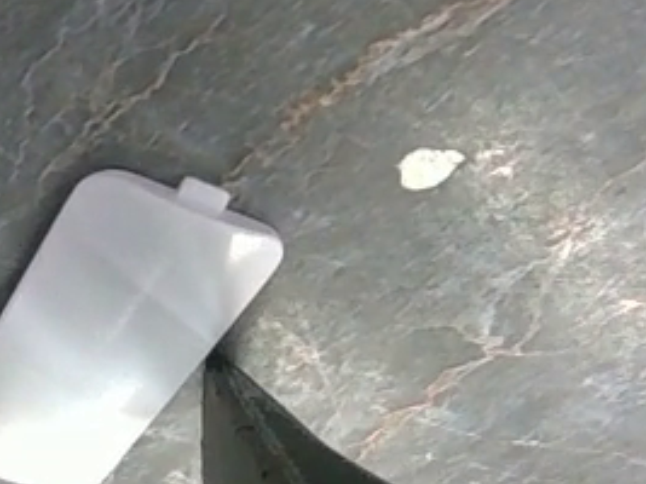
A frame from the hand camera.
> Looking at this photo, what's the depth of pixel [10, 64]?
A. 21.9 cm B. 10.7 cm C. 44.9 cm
B
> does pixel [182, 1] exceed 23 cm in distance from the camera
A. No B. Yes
A
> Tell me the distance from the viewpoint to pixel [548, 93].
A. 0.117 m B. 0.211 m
A
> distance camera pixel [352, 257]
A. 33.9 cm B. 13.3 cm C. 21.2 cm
B
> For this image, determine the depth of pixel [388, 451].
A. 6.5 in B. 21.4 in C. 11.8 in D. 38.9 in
A
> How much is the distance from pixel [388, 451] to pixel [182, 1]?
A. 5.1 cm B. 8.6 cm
B
